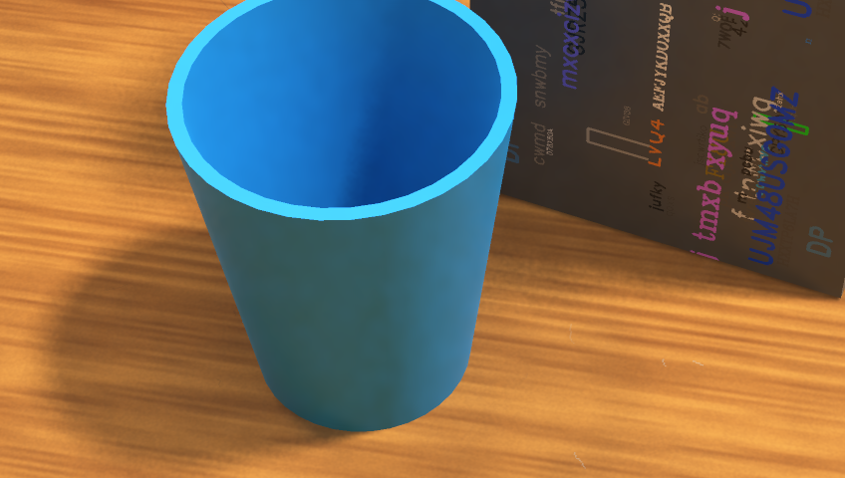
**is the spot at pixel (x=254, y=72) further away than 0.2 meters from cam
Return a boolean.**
true

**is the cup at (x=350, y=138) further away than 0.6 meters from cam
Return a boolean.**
false

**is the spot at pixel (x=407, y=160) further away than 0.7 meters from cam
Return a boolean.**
false

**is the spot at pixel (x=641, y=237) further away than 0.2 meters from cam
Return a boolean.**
true

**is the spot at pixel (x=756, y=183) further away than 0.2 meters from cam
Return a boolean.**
true

